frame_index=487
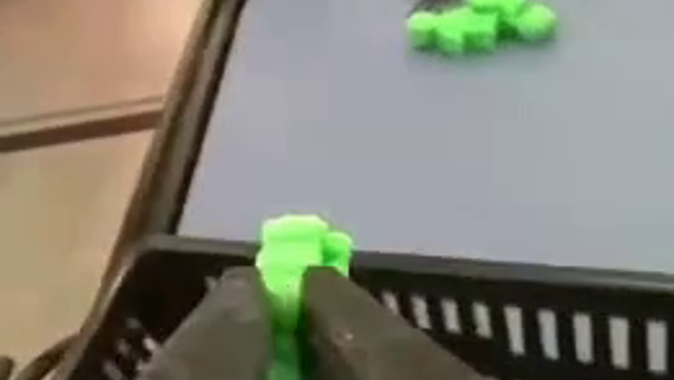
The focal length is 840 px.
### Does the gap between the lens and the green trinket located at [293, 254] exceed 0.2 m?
No.

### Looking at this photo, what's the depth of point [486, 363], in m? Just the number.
0.198

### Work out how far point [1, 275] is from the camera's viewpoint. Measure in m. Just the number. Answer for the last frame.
1.536

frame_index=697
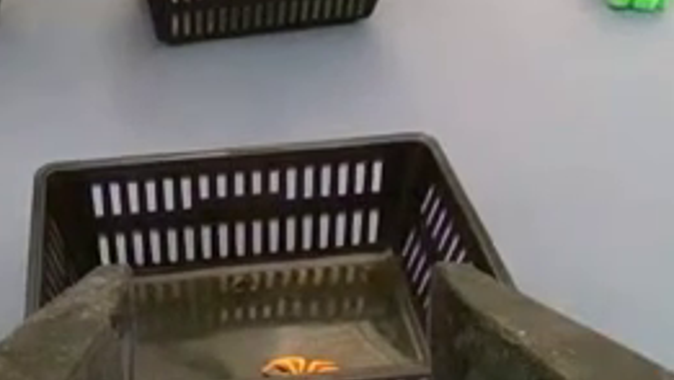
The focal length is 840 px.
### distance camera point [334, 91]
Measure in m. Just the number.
0.451

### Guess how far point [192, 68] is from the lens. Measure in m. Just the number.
0.458

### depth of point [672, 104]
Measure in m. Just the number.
0.464

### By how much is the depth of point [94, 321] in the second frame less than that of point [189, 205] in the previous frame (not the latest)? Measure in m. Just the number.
0.233

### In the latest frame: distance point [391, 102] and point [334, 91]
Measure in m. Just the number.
0.030

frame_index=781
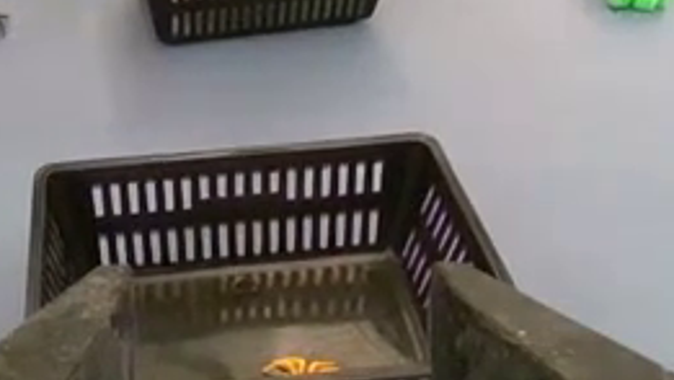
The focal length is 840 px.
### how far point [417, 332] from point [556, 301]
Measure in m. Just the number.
0.062

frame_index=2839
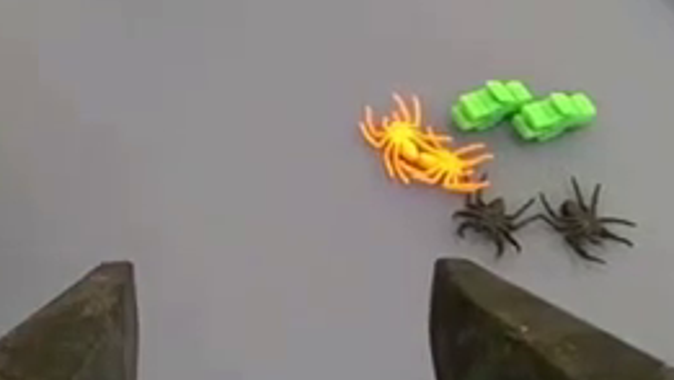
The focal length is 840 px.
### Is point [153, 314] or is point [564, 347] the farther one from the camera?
point [153, 314]

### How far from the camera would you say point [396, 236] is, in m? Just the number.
0.304

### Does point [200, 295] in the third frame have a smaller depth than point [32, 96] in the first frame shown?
Yes.

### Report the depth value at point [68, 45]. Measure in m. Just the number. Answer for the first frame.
2.115

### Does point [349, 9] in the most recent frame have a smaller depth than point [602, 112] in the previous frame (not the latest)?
Yes.

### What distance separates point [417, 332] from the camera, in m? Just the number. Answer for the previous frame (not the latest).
0.328

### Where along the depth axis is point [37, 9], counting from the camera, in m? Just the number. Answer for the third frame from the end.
0.497

